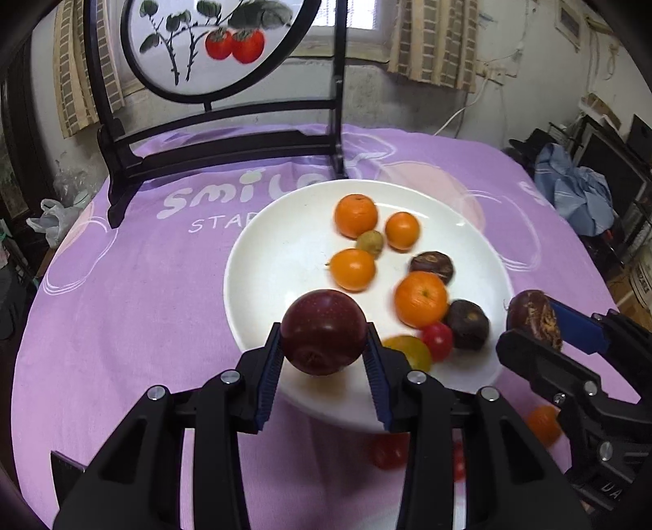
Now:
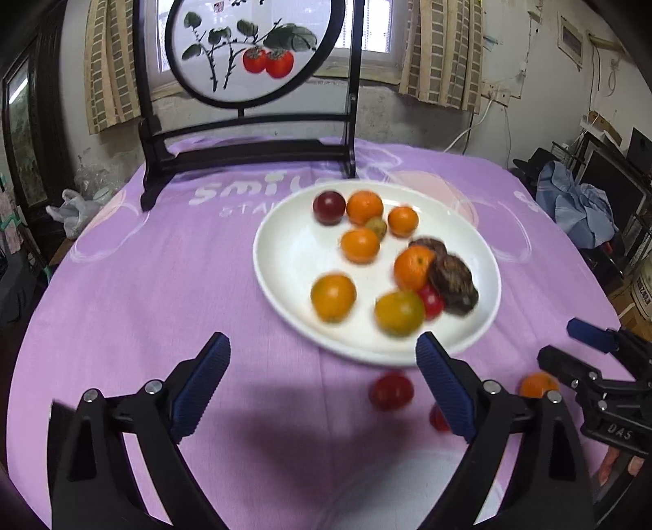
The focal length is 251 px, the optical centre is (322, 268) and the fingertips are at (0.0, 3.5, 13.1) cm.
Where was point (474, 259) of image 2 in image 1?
[485, 277]
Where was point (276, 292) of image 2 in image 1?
[254, 330]
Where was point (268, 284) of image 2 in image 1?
[243, 322]
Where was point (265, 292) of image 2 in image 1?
[238, 333]
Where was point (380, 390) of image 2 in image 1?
[379, 451]
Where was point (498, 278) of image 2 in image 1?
[511, 297]
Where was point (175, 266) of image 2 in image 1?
[145, 300]
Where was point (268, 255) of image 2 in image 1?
[243, 282]
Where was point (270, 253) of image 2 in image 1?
[245, 281]
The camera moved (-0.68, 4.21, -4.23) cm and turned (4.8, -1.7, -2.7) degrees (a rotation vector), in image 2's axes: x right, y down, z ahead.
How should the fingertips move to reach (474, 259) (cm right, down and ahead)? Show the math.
Same point in image 1: (485, 277)
Lens distortion: too large to triangulate
Depth by eye ≈ 24.9 cm
Right of the camera ≈ 17.4 cm
Down from the camera ≈ -1.1 cm
Offset = (right, down, depth) - fingertips = (17.4, -1.1, 24.9) - (0.0, 3.5, 13.1) = (17.4, -4.6, 11.8) cm
Between the fingers? no
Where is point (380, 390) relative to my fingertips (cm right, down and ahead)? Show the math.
Same point in image 1: (379, 451)
Lens distortion: too large to triangulate
Depth by eye ≈ 15.1 cm
Right of the camera ≈ 3.9 cm
Down from the camera ≈ 8.2 cm
Offset = (right, down, depth) - fingertips = (3.9, 8.2, 15.1) - (0.0, 3.5, 13.1) = (3.9, 4.7, 2.0) cm
Between the fingers? no
